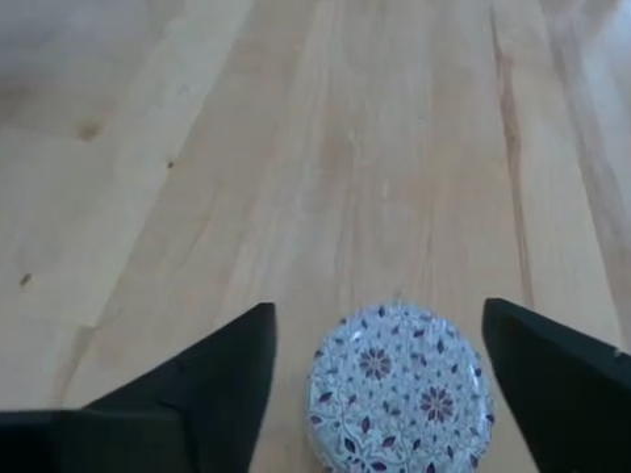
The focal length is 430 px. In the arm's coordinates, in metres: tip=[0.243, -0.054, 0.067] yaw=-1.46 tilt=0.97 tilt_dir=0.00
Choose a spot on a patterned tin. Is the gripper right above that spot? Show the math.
Patterned tin: at (398, 389)
Going straight down, the gripper lands at: (350, 362)
Gap right in the image ≈ 0.016 m
Gap up in the image ≈ -0.008 m
Image right, in the arm's axes = (cos(yaw), sin(yaw)) = (cos(-1.46), sin(-1.46)) = (0.111, -0.994)
Image up, in the arm's axes = (-sin(yaw), cos(yaw)) = (0.994, 0.111)
Move = gap right × image right + gap up × image up = 0.016 × (0.111, -0.994) + (-0.008) × (0.994, 0.111) = (-0.006, -0.017) m
New position = tip + move = (0.243, -0.054) + (-0.006, -0.017) = (0.237, -0.071) m
Length of the move = √((-0.006)² + (-0.017)²) = 0.018 m
Lined up (within 0.02 m)? 0.018 < 0.02, so yes
